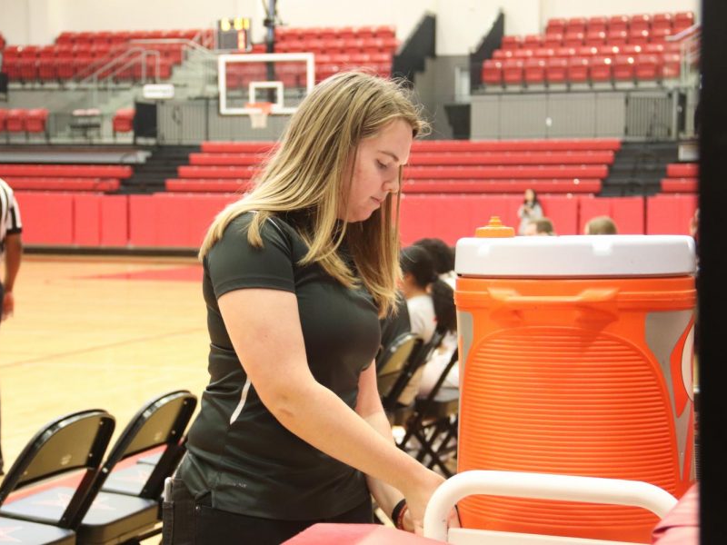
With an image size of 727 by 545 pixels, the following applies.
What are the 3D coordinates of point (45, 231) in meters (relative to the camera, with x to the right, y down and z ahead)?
(-5.99, -0.78, 18.85)

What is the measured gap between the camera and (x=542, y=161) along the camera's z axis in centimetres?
1834

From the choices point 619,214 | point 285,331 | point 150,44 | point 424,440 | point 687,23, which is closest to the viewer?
point 285,331

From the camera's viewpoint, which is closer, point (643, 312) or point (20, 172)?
point (643, 312)

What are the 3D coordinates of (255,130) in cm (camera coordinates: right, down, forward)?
(-229, -302, 2125)

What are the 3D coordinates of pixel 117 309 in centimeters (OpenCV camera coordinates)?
(-284, 43, 1157)

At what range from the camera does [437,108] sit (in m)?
20.5

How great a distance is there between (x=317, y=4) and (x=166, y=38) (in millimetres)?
3644

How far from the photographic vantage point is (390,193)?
1.89m

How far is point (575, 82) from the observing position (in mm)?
19664

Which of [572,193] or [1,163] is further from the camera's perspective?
[1,163]

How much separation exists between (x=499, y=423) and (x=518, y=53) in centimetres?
1934

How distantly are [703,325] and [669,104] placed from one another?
1886cm

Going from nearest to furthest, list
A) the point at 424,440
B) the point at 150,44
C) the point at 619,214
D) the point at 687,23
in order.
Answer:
the point at 424,440 < the point at 619,214 < the point at 687,23 < the point at 150,44

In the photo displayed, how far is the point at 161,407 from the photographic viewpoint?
3.15 metres

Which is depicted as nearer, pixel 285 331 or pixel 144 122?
pixel 285 331

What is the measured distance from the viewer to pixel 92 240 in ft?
61.5

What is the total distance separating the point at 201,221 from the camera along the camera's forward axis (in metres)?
18.2

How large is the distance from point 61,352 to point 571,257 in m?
7.61

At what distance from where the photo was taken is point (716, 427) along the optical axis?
513 millimetres

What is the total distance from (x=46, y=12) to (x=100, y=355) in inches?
721

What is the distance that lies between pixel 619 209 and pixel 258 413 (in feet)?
48.3

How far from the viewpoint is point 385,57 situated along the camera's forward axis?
68.8 feet
